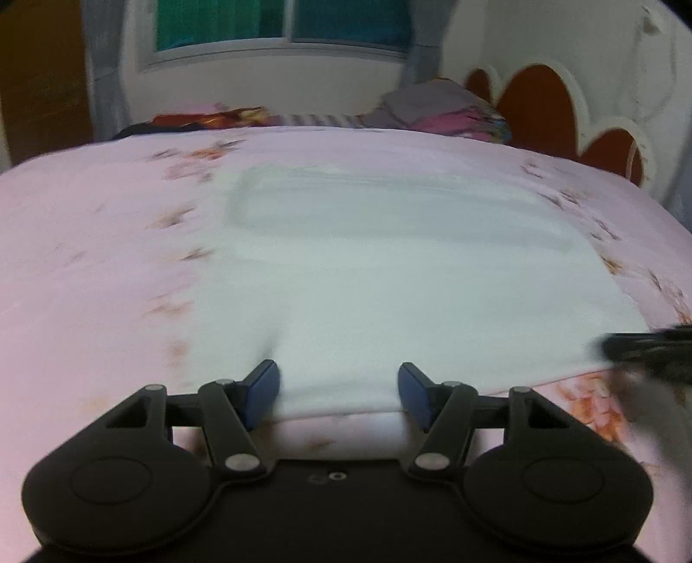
Q1. What's the range from the camera to the spot at pixel (223, 163)? (Unit: meters) A rough figure will do. Just the number.
A1. 0.34

Q2. I'm trying to figure out if the spot at pixel (519, 196) or the white garment near (389, 268) is closer to the camera. Which?
A2. white garment near (389, 268)

Q3. Next: the pink floral bedsheet near (86, 260) or the spot at pixel (184, 138), which is closer to the camera?
A3. pink floral bedsheet near (86, 260)

Q4. Which one's nearer, the spot at pixel (267, 87) or the spot at pixel (565, 193)?
A4. spot at pixel (565, 193)

Q5. quick check: the spot at pixel (440, 63) or the spot at pixel (498, 256) closer to cam?
A5. spot at pixel (498, 256)

